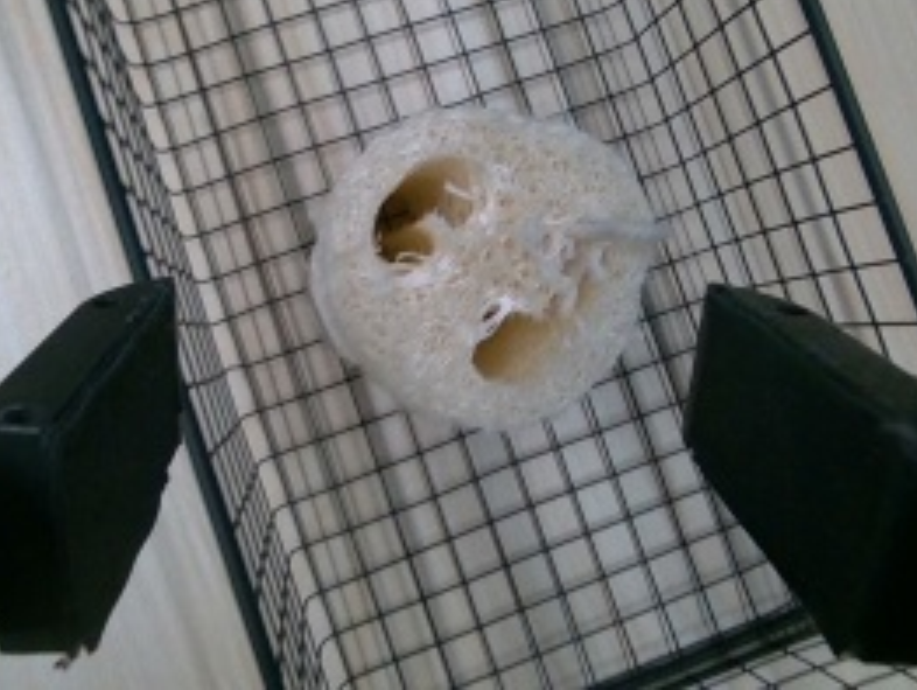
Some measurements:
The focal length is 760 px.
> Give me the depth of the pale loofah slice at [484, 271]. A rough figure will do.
Approximately 14 centimetres.
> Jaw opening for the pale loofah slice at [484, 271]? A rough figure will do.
Approximately 6 centimetres.
